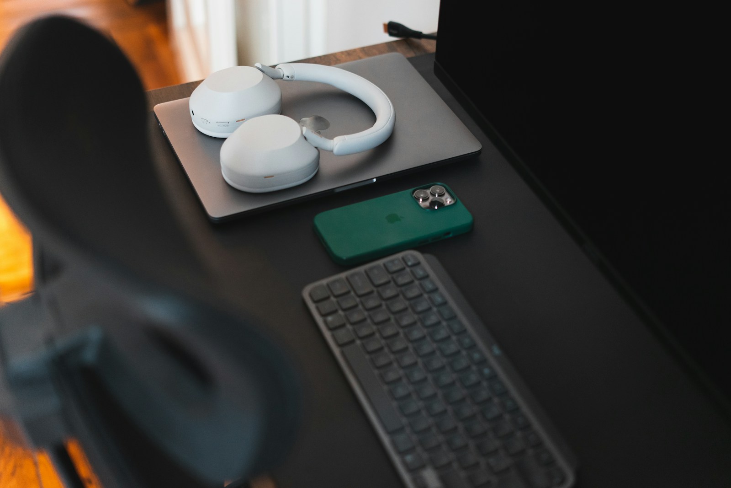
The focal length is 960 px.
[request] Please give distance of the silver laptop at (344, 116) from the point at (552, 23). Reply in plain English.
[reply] I'd say 0.290 metres.
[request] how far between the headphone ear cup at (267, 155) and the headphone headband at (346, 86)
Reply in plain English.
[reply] They're about 0.174 metres apart.
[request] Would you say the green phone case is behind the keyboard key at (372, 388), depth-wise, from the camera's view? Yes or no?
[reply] yes
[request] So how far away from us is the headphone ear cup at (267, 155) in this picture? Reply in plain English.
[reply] It's 0.934 metres away.
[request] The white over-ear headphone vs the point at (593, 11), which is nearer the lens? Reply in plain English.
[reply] It looks like the point at (593, 11) is nearer.
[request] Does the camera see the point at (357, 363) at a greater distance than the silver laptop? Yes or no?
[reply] no
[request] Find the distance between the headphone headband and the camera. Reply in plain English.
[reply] Around 1.064 metres.
